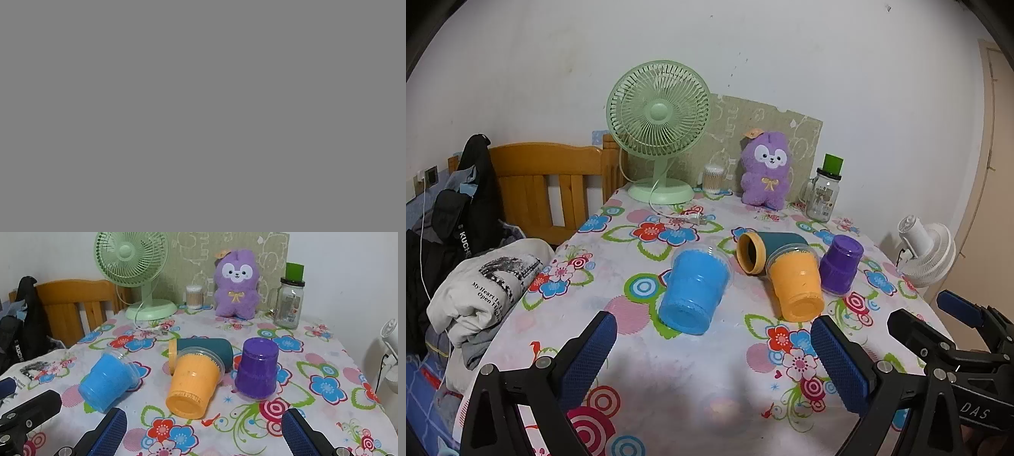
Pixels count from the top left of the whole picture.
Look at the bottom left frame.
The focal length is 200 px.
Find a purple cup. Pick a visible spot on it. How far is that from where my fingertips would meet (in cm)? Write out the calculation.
Where the fingertips would meet: at (205, 410), depth ≈ 12.9 cm
Purple cup: at (257, 369), depth ≈ 27.1 cm
Ahead = object depth - fingertip depth = 27.1 - 12.9 = 14.2 cm
Right of the fingertips ≈ 7.4 cm
Down from the fingertips ≈ -1.6 cm
Distance = √(ahead² + right² + down²) = √(14.2² + 7.4² + (-1.6)²) = 16.1 cm
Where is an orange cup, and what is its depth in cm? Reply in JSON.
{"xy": [195, 386], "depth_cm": 24.6}
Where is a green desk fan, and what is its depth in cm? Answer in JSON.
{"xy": [132, 262], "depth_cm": 45.3}
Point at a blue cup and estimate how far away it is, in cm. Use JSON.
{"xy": [108, 384], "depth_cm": 25.6}
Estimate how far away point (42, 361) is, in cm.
52.9
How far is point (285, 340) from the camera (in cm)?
47.2
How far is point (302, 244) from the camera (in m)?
0.53
